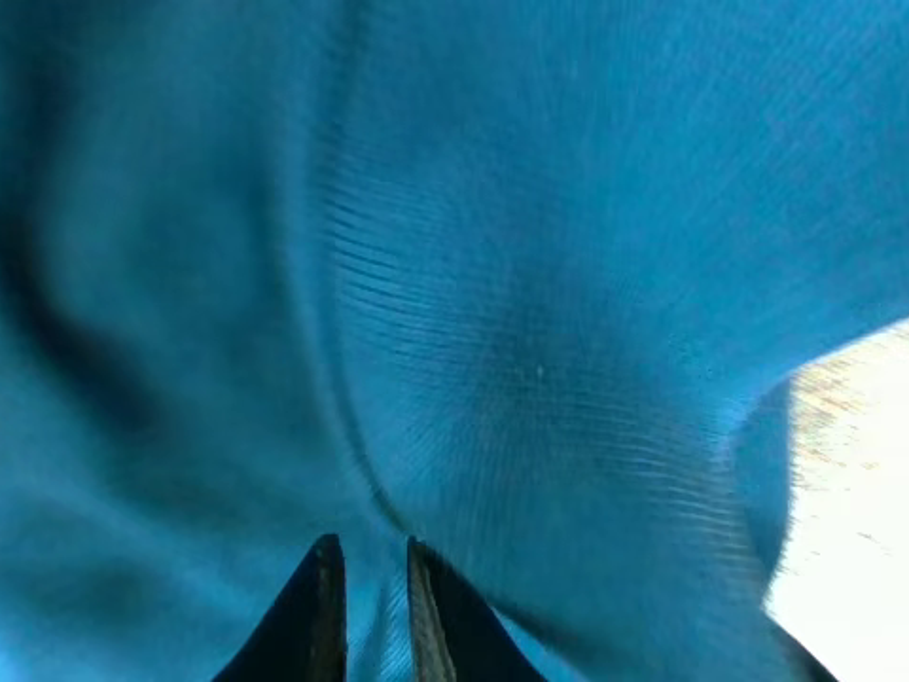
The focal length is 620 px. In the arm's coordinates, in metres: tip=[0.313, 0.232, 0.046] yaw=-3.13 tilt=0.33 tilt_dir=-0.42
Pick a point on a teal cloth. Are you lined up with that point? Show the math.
Teal cloth: at (271, 273)
Where the gripper would land: (455, 433)
Error right in the picture ~ -0.046 m
Error up in the picture ~ 0.034 m
Picture right, in the arm's axes = (cos(yaw), sin(yaw)) = (cos(-3.13), sin(-3.13)) = (-1.000, -0.012)
Picture up, in the arm's axes = (-sin(yaw), cos(yaw)) = (0.012, -1.000)
Move = error right * picture right + error up * picture up = -0.046 * (-1.000, -0.012) + 0.034 * (0.012, -1.000) = (0.046, -0.033) m
Goal = tip + move = (0.313, 0.232) + (0.046, -0.033) = (0.359, 0.199) m
Length of the move = sqrt(0.046**2 + (-0.033)**2) = 0.057 m
Lined up (within 0.02 m)? 0.057 >= 0.02, so no
